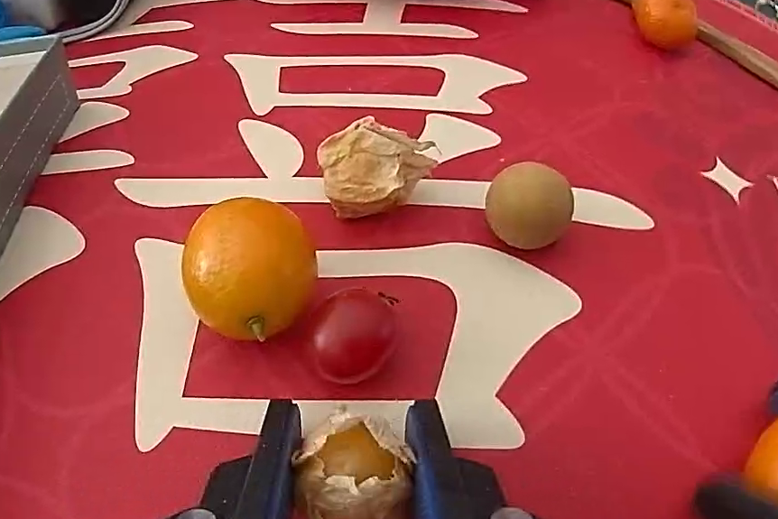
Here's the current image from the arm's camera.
Of the two, the tangerine at x=251, y=264 and the kiwi at x=532, y=199, which one is farther back?
(A) the kiwi
(B) the tangerine
(A) the kiwi
Before I do anything, I need to know how wide the tangerine at x=251, y=264 is.
(A) 0.033 m
(B) 0.015 m
(A) 0.033 m
If you stretched a string from the kiwi at x=532, y=199 straight to the tangerine at x=251, y=264, how long would it be?
(A) 0.159 m
(B) 0.040 m
(C) 0.080 m
(C) 0.080 m
